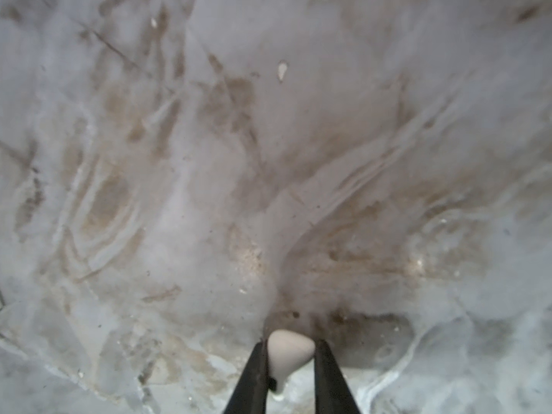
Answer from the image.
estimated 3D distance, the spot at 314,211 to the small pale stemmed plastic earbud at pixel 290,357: 5 cm
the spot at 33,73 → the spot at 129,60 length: 3 cm
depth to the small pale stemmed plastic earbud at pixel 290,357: 9 cm
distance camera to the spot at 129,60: 8 cm
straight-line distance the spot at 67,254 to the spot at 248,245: 7 cm
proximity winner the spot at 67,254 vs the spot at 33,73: the spot at 33,73
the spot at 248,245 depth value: 9 cm
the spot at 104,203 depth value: 9 cm
